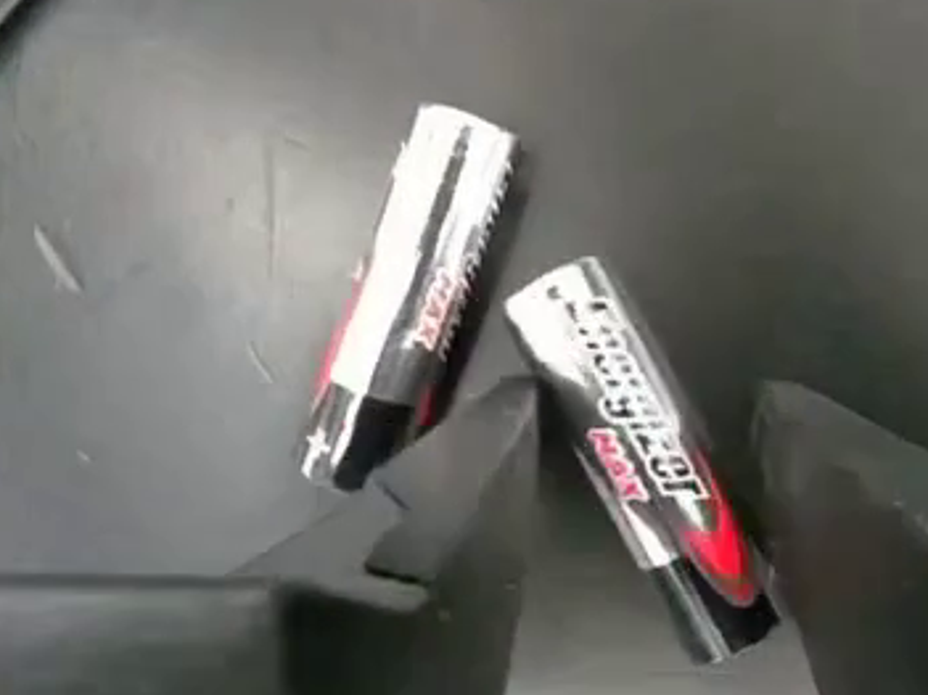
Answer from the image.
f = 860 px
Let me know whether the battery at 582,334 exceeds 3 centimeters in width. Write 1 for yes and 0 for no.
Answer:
0
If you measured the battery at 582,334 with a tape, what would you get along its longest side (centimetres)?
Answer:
Approximately 5.3 centimeters.
